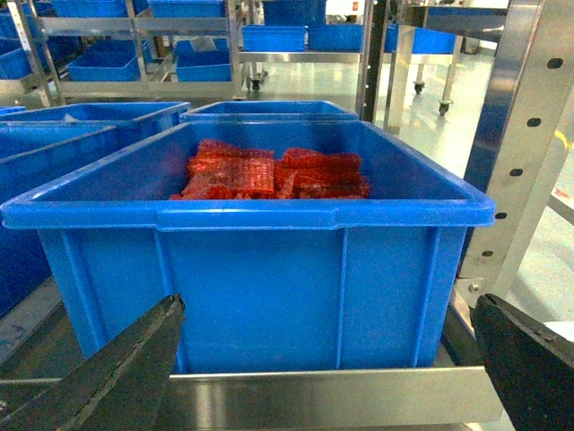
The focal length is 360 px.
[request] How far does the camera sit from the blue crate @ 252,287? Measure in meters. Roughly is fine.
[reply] about 0.27 meters
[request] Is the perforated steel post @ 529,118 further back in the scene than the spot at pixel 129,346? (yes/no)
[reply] yes
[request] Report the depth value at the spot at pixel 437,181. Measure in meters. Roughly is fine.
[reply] about 0.33 meters
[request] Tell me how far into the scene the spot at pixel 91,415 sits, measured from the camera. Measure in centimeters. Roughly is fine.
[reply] about 6 centimeters
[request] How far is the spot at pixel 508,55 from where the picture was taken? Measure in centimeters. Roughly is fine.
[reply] about 31 centimeters
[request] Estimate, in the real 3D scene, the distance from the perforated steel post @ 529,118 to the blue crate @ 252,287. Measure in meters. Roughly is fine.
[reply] about 0.28 meters
